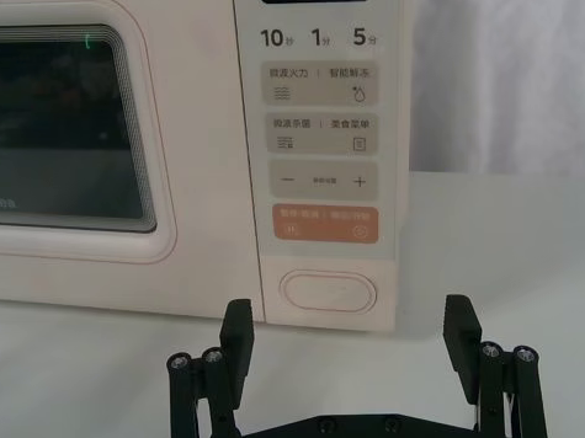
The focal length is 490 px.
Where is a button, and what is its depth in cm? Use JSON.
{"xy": [310, 289], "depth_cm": 29.0}
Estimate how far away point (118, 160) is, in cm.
28.4
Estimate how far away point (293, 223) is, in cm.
27.4
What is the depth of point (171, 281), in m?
0.30
